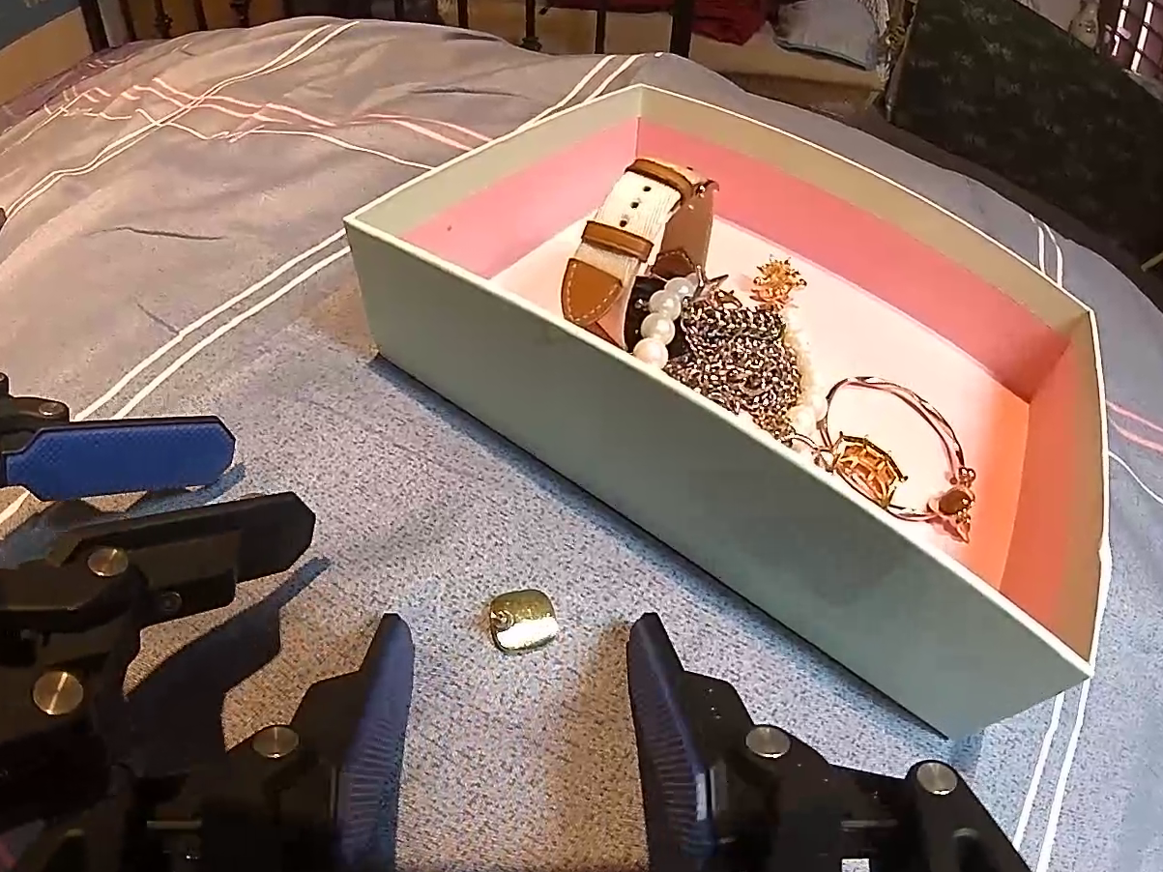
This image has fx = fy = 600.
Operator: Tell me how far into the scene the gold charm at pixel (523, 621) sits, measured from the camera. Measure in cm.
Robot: roughly 12.7 cm
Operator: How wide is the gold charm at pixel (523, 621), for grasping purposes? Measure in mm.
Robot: roughly 15 mm
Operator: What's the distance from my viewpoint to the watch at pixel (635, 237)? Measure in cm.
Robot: roughly 13.3 cm
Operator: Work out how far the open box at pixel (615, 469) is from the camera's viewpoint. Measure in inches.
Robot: roughly 5.2 in
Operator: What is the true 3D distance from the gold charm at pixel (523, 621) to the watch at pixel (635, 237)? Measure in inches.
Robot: roughly 3.7 in
